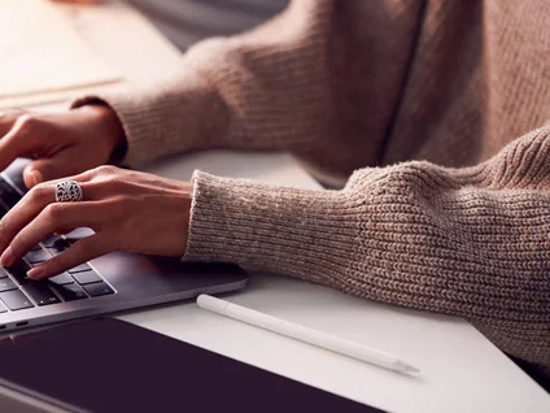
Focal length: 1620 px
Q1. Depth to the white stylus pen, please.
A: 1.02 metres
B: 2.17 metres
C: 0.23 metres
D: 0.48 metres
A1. A: 1.02 metres

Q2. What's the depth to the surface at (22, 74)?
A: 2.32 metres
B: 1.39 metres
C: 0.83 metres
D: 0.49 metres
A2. B: 1.39 metres

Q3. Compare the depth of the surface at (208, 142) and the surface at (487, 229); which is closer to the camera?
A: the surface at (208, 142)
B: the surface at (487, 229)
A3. B: the surface at (487, 229)

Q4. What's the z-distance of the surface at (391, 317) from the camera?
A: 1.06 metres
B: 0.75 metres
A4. A: 1.06 metres

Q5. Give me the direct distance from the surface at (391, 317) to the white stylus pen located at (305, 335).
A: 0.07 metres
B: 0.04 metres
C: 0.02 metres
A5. A: 0.07 metres

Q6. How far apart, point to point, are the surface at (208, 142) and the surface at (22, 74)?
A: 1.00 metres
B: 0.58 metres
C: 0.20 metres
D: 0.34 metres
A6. C: 0.20 metres

